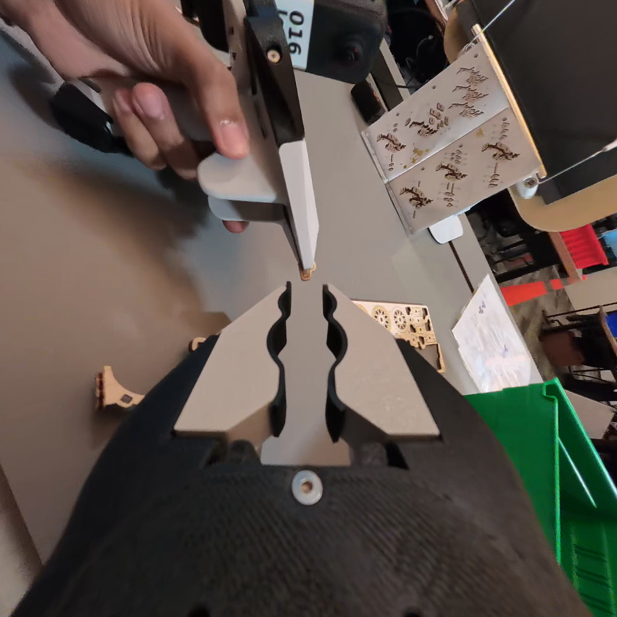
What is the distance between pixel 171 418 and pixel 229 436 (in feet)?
0.054

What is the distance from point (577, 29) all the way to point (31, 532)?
629 mm

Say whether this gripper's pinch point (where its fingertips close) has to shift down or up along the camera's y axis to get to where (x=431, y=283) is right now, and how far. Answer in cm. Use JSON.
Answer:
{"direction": "up", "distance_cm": 2.4}

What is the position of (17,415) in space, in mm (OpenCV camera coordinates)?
(-129, 47, 114)

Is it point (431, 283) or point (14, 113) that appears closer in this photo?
point (14, 113)

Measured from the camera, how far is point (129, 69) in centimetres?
13.8

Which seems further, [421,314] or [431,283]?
[431,283]

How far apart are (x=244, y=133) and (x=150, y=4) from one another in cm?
6.1

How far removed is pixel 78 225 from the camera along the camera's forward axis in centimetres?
14.8

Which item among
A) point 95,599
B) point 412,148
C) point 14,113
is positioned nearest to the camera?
point 95,599

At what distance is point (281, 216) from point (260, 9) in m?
0.094

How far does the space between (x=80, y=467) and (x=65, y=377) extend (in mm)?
43

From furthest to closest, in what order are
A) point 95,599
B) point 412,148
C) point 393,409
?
point 412,148 > point 393,409 > point 95,599

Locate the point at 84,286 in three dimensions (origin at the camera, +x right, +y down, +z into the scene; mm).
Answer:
(-122, -12, 142)

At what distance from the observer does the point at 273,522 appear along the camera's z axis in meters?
0.045

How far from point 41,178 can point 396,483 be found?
218mm

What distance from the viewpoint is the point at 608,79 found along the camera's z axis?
0.299 meters

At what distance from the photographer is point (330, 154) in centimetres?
32.9

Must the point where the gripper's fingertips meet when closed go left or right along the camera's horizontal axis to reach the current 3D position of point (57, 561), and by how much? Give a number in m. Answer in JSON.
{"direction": "left", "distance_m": 0.043}

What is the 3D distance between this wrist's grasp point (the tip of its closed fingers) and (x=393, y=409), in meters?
0.096

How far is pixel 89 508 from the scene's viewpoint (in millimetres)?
50

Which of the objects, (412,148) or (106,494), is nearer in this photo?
(106,494)

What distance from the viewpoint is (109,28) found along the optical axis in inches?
4.70

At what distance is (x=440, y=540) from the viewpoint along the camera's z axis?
0.043 meters

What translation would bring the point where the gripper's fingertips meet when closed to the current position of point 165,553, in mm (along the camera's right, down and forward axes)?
(-23, 54, -111)

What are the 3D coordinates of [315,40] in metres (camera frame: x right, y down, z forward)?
(0.005, -0.179, 0.173)

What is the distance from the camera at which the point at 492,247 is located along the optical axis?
326.4 centimetres
